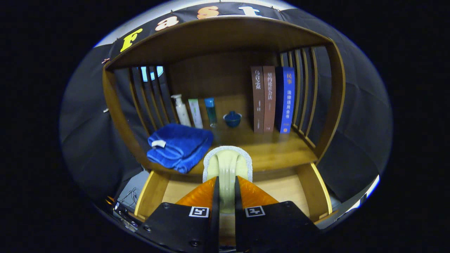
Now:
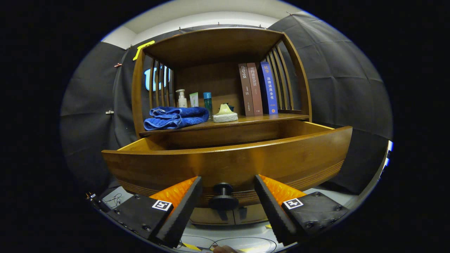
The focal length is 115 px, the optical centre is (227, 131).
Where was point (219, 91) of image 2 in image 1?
[223, 89]
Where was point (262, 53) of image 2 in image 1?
[284, 47]
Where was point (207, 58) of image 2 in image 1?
[206, 50]
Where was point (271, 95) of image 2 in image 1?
[288, 113]
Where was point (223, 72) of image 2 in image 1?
[229, 66]
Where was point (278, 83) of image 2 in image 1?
[298, 96]
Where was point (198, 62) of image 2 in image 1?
[194, 54]
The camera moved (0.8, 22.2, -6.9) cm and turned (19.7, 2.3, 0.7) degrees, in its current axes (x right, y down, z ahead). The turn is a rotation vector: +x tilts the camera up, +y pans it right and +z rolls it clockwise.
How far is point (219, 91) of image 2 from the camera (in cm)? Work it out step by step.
Match in image 1: (223, 89)
Lens distortion: too large to triangulate
Depth ≈ 60.0 cm
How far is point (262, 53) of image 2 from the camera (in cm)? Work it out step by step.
Match in image 1: (284, 47)
Lens distortion: too large to triangulate
Depth ≈ 44.9 cm
